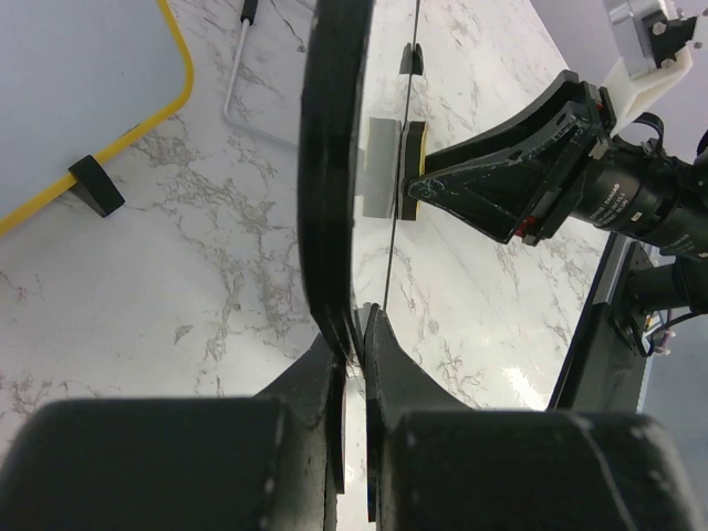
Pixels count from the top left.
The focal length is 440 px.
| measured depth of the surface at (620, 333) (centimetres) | 57.6 |
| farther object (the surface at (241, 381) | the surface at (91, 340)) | surface at (241, 381) |
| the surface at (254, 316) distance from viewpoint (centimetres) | 28.8 |
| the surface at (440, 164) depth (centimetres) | 33.0 |
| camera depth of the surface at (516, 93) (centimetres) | 58.9 |
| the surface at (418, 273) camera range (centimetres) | 38.9 |
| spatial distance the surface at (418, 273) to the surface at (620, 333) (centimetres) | 36.0 |
